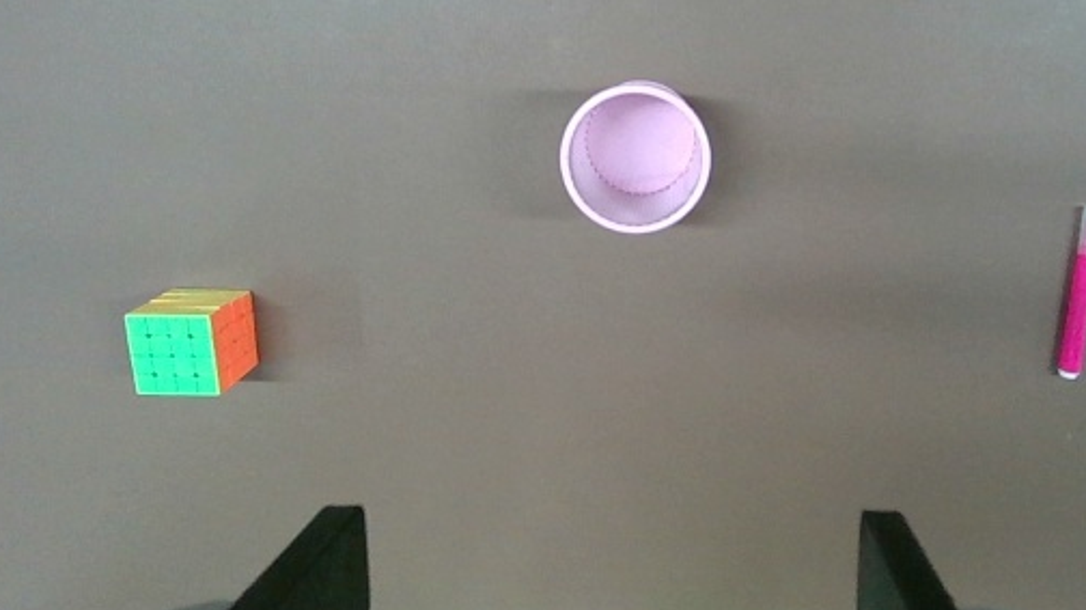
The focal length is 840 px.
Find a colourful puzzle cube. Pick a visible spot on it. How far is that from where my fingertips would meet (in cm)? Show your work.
Where the fingertips would meet: pixel (612, 562), depth ≈ 16.4 cm
Colourful puzzle cube: pixel (192, 339), depth ≈ 56.5 cm
Ahead = object depth - fingertip depth = 56.5 - 16.4 = 40.1 cm
Right of the fingertips ≈ -31.1 cm
Down from the fingertips ≈ 0.1 cm
Total distance = sqrt(ahead^2 + right^2 + down^2) = sqrt(40.1^2 + (-31.1)^2 + 0.1^2) = 50.7 cm
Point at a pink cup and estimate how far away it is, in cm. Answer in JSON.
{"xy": [632, 151], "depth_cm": 58.8}
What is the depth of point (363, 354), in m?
0.631
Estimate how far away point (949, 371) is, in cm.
63.8
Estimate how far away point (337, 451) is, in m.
0.651
